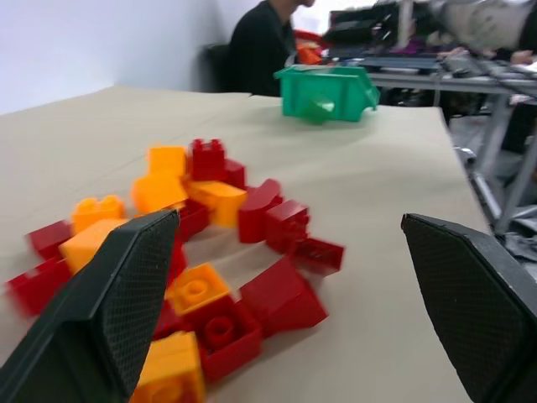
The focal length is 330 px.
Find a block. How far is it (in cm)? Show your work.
Pixel: (278, 297)
Edge pixels: (262, 272), (298, 328)
Apparent size = √((298 - 262)² + (328 - 272)²) = 67 px
True size ≈ 3.6 cm
Distance = focal length × true size / apparent size = 330 × 3.6 / 67 = 17.7 cm
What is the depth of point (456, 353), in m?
0.075
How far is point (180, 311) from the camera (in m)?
0.170
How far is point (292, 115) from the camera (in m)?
0.593
